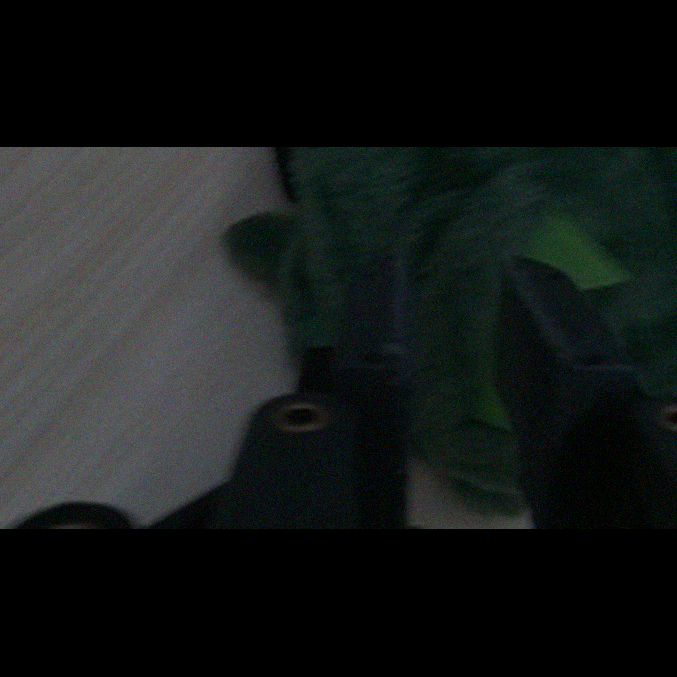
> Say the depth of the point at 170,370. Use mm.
About 213 mm
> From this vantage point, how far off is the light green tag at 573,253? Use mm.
About 133 mm
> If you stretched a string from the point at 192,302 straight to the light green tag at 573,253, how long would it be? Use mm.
About 132 mm
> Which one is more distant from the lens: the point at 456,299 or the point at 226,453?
The point at 226,453
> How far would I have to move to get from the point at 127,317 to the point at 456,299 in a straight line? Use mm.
About 124 mm
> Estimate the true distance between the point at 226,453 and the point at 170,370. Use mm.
About 33 mm
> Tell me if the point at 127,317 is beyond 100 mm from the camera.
Yes
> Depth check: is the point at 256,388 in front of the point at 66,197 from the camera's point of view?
Yes
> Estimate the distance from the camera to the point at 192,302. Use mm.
About 224 mm
